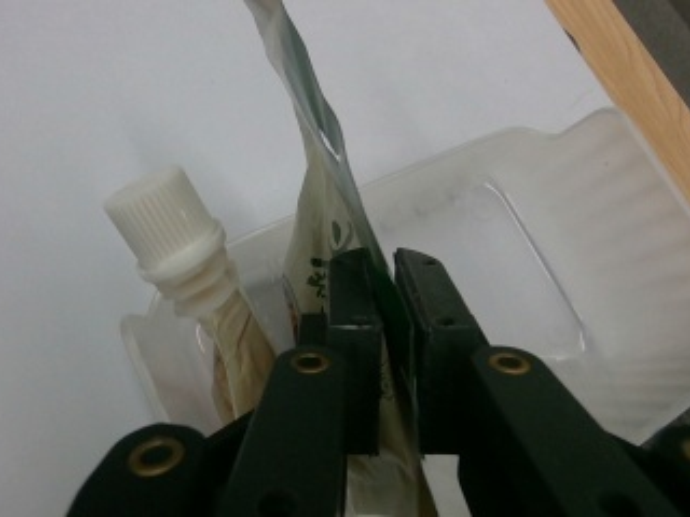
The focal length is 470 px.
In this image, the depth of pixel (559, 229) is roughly 276 mm.
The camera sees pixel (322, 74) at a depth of 298 mm.
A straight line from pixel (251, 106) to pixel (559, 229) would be 197 mm long.
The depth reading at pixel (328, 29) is 309 mm.
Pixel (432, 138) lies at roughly 300 mm from the camera.
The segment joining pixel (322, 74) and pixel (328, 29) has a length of 37 mm.
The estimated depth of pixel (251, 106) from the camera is 281 mm.
